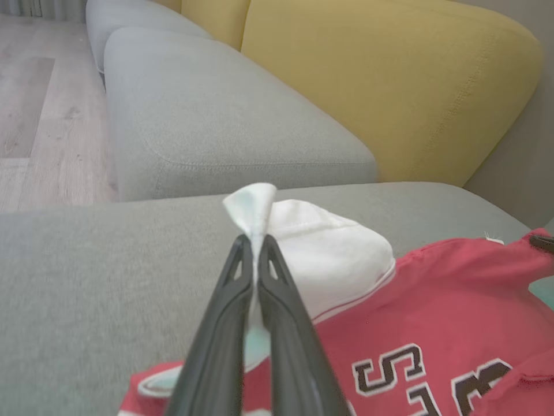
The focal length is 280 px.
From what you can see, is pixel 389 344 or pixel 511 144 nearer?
pixel 389 344

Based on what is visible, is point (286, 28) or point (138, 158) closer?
point (138, 158)

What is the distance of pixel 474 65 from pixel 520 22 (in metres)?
0.328

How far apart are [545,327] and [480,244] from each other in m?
0.108

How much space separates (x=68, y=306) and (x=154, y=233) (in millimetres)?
96

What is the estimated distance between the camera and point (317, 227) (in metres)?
0.139

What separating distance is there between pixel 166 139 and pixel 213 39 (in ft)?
3.717

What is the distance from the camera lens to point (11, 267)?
192mm

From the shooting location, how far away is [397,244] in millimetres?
342

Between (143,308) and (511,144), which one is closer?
(143,308)

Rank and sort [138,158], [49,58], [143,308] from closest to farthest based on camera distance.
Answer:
1. [143,308]
2. [138,158]
3. [49,58]

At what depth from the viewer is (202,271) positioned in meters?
0.234

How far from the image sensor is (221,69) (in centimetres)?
83.8

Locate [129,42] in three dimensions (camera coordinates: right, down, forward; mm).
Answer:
(-492, -555, 914)

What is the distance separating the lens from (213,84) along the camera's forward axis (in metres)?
0.699

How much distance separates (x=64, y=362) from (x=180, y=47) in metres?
1.031

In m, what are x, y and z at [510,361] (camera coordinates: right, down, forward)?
(0.197, 0.130, 0.239)

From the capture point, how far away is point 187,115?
21.32 inches

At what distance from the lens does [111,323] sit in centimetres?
17.7

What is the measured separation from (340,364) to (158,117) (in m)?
0.515

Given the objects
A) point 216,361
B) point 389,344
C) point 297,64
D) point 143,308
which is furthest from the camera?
point 297,64

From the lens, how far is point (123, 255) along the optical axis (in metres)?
0.227

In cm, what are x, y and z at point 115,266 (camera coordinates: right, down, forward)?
(-13.1, 4.7, 21.6)
